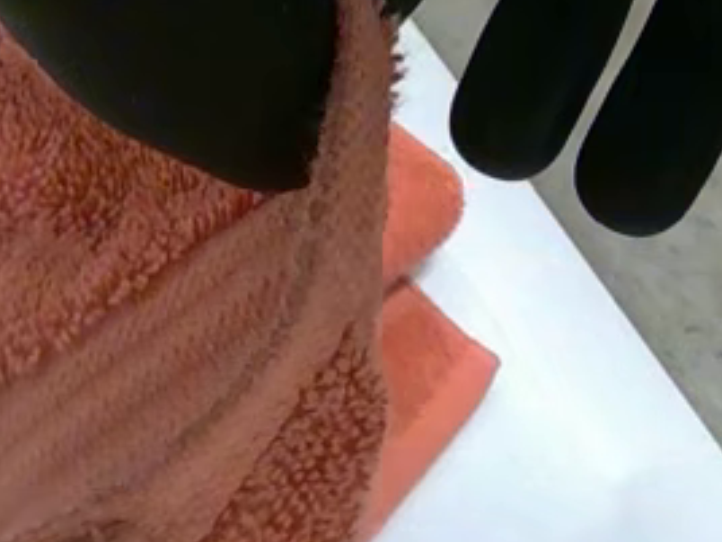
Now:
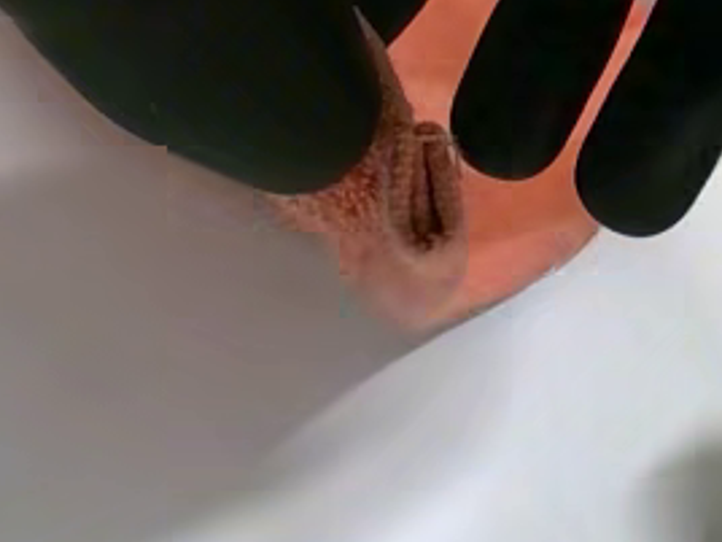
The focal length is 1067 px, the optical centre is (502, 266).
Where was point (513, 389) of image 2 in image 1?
out of view
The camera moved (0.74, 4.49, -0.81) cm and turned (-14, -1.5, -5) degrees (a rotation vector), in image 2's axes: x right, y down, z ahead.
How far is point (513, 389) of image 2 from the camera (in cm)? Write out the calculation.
In image 1: out of view, so can't triangulate
Depth by eye ≈ 31.6 cm
